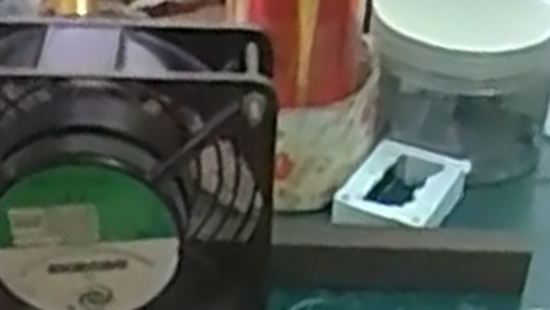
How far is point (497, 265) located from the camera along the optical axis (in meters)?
0.463

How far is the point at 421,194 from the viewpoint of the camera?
1.617 ft

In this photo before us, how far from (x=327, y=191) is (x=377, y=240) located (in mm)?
44

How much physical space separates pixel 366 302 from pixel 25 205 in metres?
0.144

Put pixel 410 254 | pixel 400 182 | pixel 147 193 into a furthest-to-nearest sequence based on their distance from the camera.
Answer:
1. pixel 400 182
2. pixel 410 254
3. pixel 147 193

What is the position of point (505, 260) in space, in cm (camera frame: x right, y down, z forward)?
(8.8, 4.0, 46.2)

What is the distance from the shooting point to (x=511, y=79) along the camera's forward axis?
506 mm

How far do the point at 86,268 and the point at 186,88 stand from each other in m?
0.071

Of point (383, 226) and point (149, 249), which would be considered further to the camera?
point (383, 226)

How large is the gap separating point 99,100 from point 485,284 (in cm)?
16.5

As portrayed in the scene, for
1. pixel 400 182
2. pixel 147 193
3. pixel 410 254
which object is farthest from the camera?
pixel 400 182

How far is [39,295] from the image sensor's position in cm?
39.9

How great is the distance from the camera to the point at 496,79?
506 mm

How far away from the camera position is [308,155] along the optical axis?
494 millimetres

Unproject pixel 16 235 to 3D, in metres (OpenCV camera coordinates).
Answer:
(-0.081, 0.025, 0.385)

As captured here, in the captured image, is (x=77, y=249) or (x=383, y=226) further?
(x=383, y=226)

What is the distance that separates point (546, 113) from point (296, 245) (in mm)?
163

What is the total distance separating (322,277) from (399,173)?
7.5cm

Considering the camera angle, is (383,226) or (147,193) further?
(383,226)

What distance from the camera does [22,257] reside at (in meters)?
0.391

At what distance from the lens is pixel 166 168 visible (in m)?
0.387

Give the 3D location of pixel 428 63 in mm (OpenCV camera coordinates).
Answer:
(65, -39, 510)

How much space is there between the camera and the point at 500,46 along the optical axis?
500 mm
